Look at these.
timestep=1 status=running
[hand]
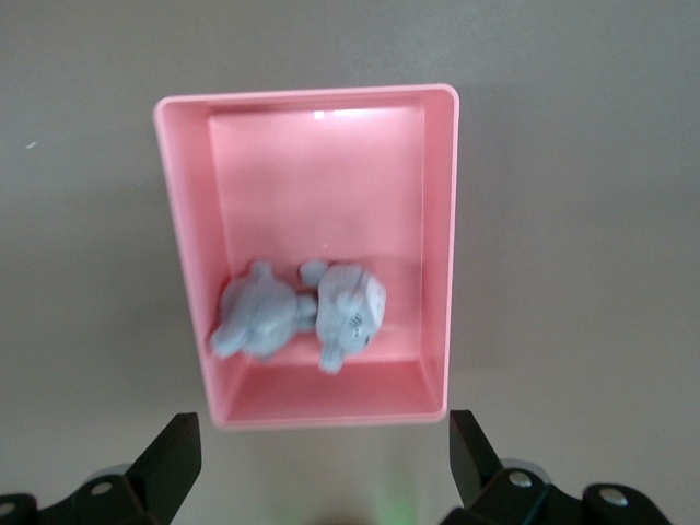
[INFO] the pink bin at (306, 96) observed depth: 0.34 m
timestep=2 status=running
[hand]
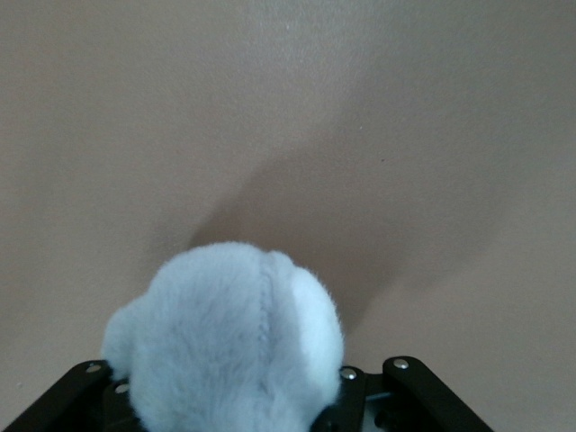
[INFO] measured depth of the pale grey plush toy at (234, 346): 0.09 m
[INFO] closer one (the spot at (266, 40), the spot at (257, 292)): the spot at (257, 292)
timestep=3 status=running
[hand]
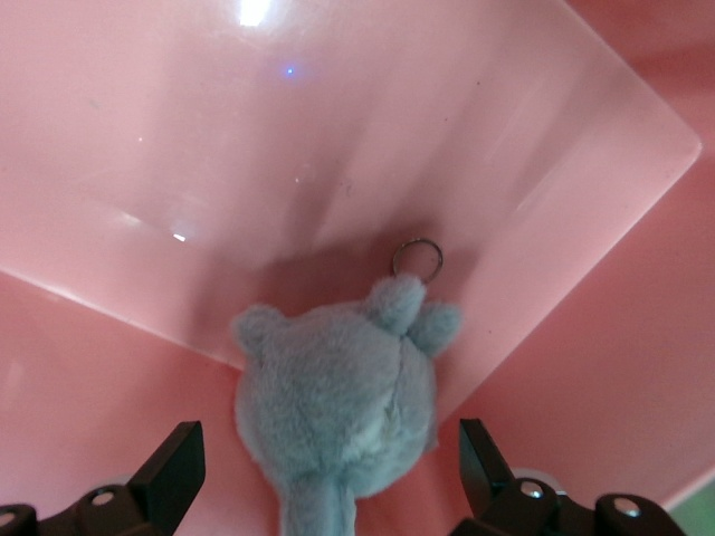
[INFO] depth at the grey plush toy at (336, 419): 0.17 m
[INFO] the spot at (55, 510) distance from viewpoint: 0.14 m
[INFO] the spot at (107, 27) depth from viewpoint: 0.15 m
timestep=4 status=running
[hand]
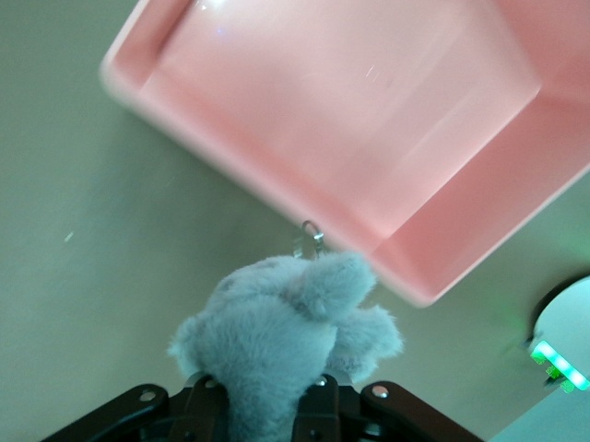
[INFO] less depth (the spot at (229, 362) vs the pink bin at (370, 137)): the spot at (229, 362)
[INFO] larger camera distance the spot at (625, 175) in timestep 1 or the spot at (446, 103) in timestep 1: the spot at (625, 175) in timestep 1
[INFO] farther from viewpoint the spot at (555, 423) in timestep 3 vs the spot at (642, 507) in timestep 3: the spot at (555, 423) in timestep 3
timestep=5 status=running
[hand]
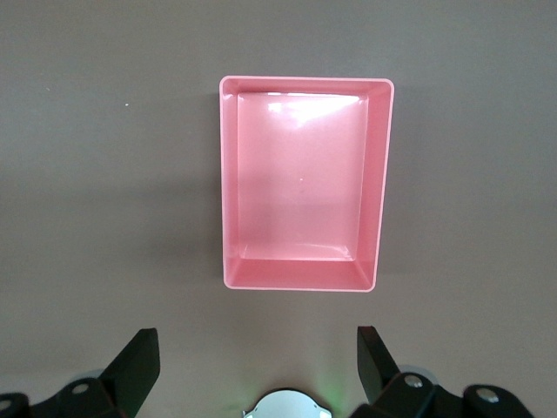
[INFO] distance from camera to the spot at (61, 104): 0.57 m
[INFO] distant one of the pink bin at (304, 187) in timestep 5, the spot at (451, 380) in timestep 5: the spot at (451, 380) in timestep 5
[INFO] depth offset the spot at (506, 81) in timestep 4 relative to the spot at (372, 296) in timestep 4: -0.11 m
